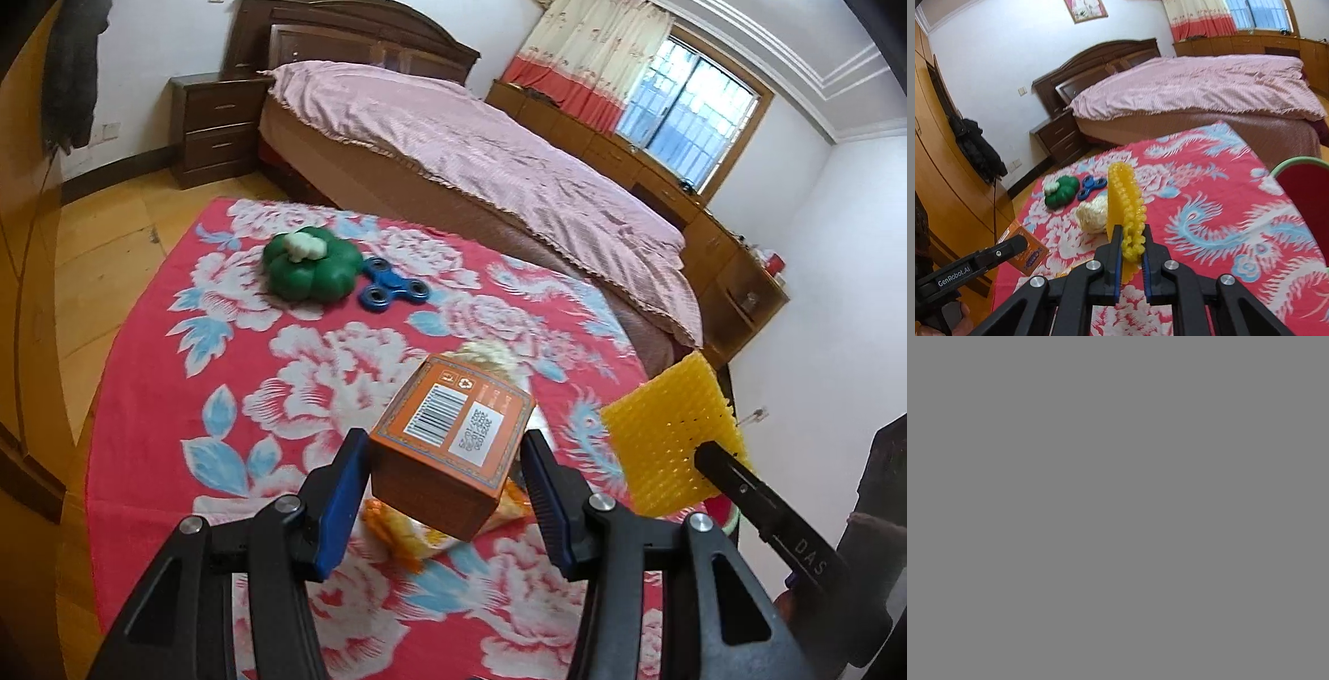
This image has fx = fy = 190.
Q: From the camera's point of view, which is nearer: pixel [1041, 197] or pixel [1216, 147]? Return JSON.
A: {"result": "pixel [1216, 147]"}
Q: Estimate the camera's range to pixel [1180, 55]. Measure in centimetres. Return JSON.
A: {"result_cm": 286.8}
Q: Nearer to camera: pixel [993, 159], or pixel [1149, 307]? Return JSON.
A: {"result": "pixel [1149, 307]"}
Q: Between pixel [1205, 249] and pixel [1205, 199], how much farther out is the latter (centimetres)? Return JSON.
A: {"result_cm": 6.1}
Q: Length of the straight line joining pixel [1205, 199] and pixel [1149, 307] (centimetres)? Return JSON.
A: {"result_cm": 17.1}
